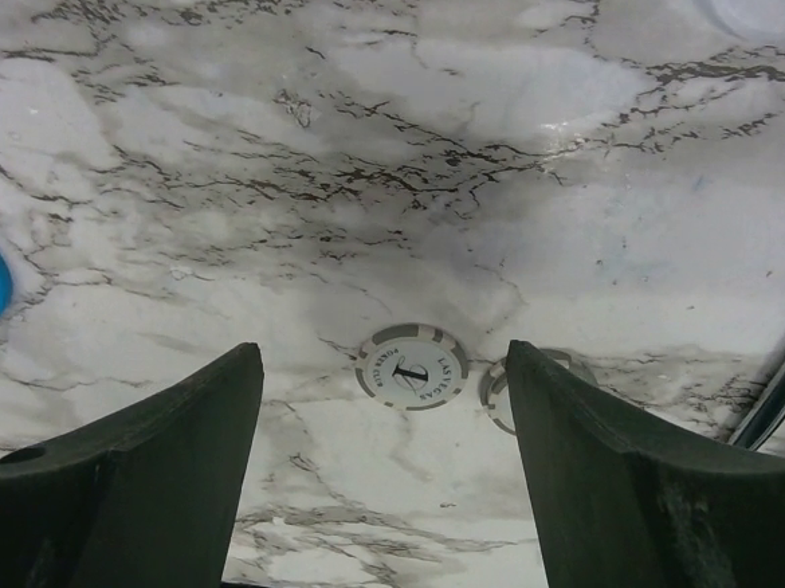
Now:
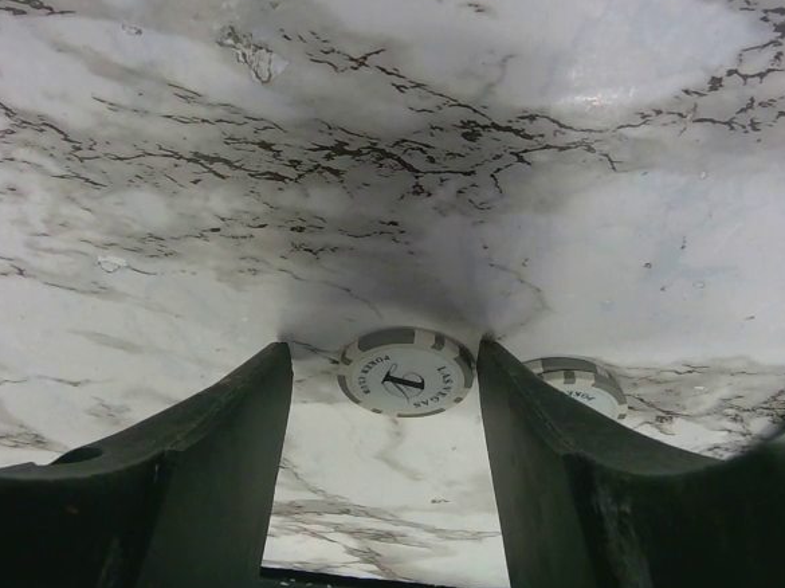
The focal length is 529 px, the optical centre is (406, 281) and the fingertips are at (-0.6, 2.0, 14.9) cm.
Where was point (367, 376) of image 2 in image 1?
[380, 369]
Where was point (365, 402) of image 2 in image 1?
[379, 395]
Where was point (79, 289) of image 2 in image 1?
[152, 295]
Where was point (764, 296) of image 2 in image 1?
[697, 287]
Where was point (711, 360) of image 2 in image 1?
[667, 348]
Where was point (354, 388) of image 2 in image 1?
[370, 381]
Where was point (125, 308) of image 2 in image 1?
[186, 311]
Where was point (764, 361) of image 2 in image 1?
[711, 349]
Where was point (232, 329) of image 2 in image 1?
[270, 328]
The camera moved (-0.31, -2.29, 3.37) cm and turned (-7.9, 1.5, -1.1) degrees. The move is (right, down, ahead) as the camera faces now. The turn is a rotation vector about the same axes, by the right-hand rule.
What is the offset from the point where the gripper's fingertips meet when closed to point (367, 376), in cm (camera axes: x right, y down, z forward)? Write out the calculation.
Match in image 1: (380, 369)
Lens distortion: small
Corrected for the turn = (380, 369) rotated by (7.9, -1.5, 1.1) degrees = (366, 295)
Disparity in y = 295 − 376 = -81 px
Pixels from centre = 295 − 281 = 14 px
Depth = (focal length × move down − pixels from centre × move ahead) / disparity = (529 × (-2.29) − 14 × 3.37) / (-81) = (-1211.41 − 47.18) / (-81) = -1258.59 / (-81) = 15.5 cm
Right of the camera = (x − centre x) × depth / focal length = (367 − 406) × 15.5 / 529 = -1.1 cm
Down from the camera = (y − centre y) × depth / focal length = (376 − 281) × 15.5 / 529 = 2.8 cm
Offset = (right, down, depth) − fingertips = (-1.1, 2.8, 15.5) − (-0.6, 2.0, 14.9) = (-0.5, 0.8, 0.6) cm
Would closing now pinch that exact spot? maybe
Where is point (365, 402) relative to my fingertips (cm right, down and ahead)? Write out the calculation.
Match in image 1: (379, 395)
Lens distortion: small
Corrected for the turn = (379, 395) rotated by (7.9, -1.5, 1.1) degrees = (364, 320)
Disparity in y = 320 − 402 = -82 px
Pixels from centre = 320 − 281 = 39 px
Depth = (focal length × move down − pixels from centre × move ahead) / disparity = (529 × (-2.29) − 39 × 3.37) / (-82) = (-1211.41 − 131.43) / (-82) = -1342.84 / (-82) = 16.4 cm
Right of the camera = (x − centre x) × depth / focal length = (365 − 406) × 16.4 / 529 = -1.3 cm
Down from the camera = (y − centre y) × depth / focal length = (402 − 281) × 16.4 / 529 = 3.8 cm
Offset = (right, down, depth) − fingertips = (-1.3, 3.8, 16.4) − (-0.6, 2.0, 14.9) = (-0.7, 1.8, 1.5) cm
Would closing now pinch that exact spot? no
